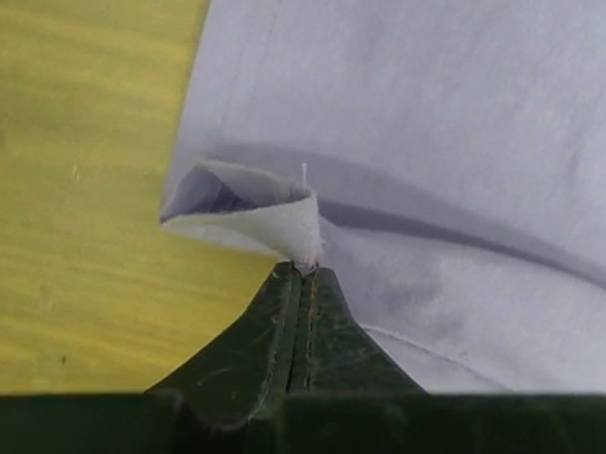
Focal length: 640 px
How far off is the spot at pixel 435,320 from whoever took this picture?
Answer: 205 millimetres
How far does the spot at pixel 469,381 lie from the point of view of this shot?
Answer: 215 millimetres
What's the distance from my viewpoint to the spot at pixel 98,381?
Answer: 243 millimetres
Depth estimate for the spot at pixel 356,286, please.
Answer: 207 millimetres
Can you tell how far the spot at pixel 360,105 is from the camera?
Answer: 205 millimetres
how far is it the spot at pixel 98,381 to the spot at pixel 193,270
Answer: 60 millimetres
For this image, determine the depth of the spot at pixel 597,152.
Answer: 210 millimetres
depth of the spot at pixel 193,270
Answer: 226 millimetres
